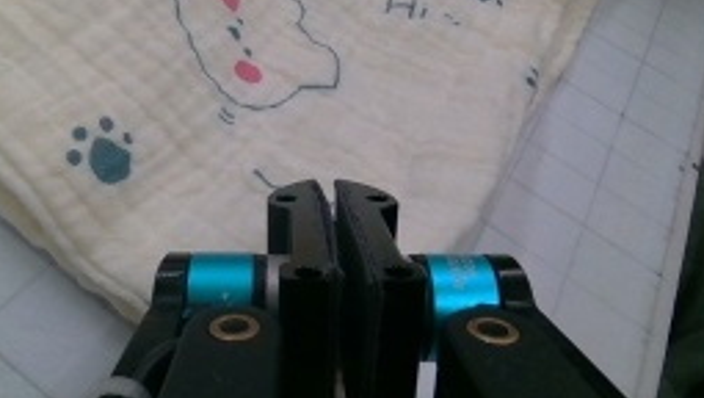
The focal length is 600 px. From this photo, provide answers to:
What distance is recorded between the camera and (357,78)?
0.591 feet

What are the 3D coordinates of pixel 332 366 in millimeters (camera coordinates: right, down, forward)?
(-3, 22, 79)

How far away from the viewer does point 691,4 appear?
28.4cm

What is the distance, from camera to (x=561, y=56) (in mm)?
222

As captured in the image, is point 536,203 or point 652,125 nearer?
point 536,203

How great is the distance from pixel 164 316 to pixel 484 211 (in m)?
0.108

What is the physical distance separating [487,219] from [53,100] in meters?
0.112

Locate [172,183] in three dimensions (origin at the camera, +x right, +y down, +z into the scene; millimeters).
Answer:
(-42, -4, 136)

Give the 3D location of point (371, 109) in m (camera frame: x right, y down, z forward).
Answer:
(0.005, -0.026, 0.174)

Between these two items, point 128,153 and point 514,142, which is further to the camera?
point 514,142

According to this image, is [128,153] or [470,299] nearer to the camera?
[470,299]

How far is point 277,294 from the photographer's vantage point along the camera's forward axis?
8.0cm

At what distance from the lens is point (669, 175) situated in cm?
20.2

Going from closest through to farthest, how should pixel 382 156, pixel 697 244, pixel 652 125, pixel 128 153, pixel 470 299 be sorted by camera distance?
1. pixel 470 299
2. pixel 128 153
3. pixel 382 156
4. pixel 652 125
5. pixel 697 244

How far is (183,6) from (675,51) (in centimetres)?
19.4

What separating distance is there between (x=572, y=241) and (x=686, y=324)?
0.562 feet

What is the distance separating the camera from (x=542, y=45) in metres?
0.215

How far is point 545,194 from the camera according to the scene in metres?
0.178

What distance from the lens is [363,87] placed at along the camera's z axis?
0.179 m

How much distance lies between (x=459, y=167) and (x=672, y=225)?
6.7cm

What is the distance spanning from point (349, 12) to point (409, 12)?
2.2cm

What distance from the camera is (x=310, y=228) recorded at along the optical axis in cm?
8.8

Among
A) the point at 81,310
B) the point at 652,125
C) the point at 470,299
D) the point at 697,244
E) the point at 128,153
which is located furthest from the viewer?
the point at 697,244
